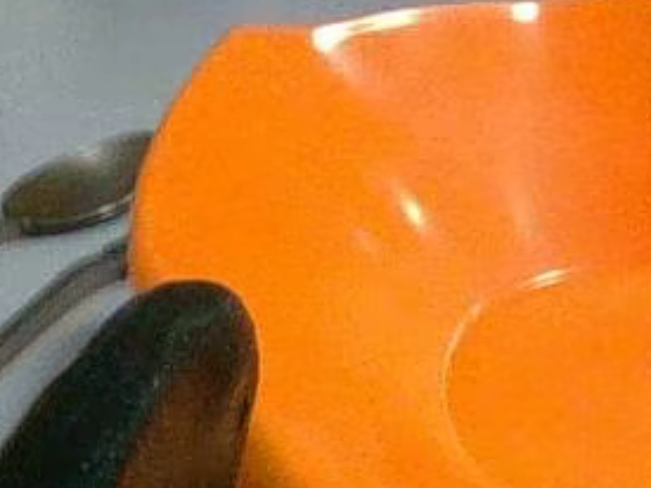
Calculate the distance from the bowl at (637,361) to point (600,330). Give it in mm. Just about 12 mm.
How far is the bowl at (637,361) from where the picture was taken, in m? 0.189 m.
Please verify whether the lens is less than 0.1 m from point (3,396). No.
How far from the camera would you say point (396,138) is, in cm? About 21.0 cm from the camera.
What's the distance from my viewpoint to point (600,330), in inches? Approximately 7.8 in.
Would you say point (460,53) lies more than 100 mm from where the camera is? Yes.
